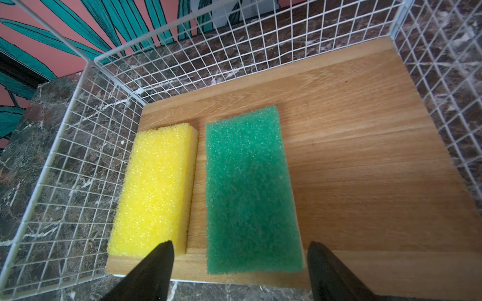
<question>Moving from the yellow sponge near (151, 221) to the green sponge near (253, 231), does the horizontal pixel coordinate increase?</question>
<answer>yes</answer>
<question>Reading the image from right to left, which do you come to first, the yellow sponge near (151, 221) or the green sponge near (253, 231)?</question>
<answer>the green sponge</answer>
<question>Does the part of the bottom board near (384, 202) fall inside the right half of the frame?</question>
<answer>yes</answer>
